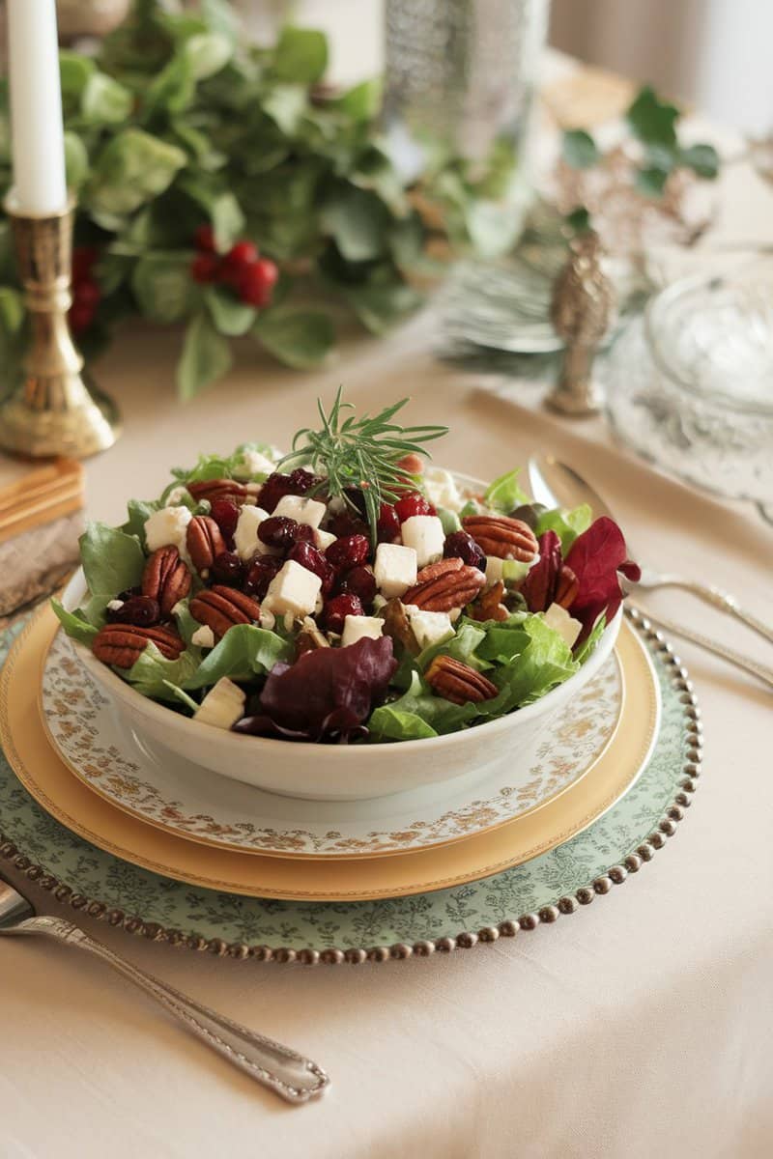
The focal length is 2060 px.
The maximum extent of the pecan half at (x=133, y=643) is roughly 3.1 cm.
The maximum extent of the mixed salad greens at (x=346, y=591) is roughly 20.4 cm.
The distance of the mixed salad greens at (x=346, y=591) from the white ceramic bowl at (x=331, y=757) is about 7.9 cm.
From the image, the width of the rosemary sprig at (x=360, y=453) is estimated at 5.2 cm.
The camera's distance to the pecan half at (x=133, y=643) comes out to 70.1 cm.
